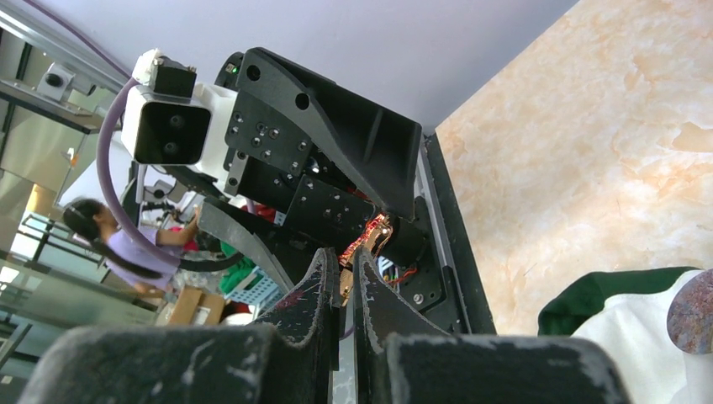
> Which is nearer in depth, the spot at column 180, row 307 or the spot at column 473, row 206?
[a] the spot at column 180, row 307
[b] the spot at column 473, row 206
[b]
> Compare the spot at column 393, row 128 with the spot at column 136, row 42: which one is closer to the camera?
[a] the spot at column 393, row 128
[b] the spot at column 136, row 42
[a]
> Depth estimate for the spot at column 668, row 65, please.
[a] 0.38 m
[b] 1.53 m
[c] 0.76 m
[a]
> What's the range from the camera to the spot at column 561, row 85?
[a] 0.81 m
[b] 0.49 m
[b]
> What is the Euclidean distance between the spot at column 472, row 151 and the spot at column 180, row 307?
[a] 1.26 m
[b] 2.24 m
[c] 0.40 m
[d] 0.71 m
[a]
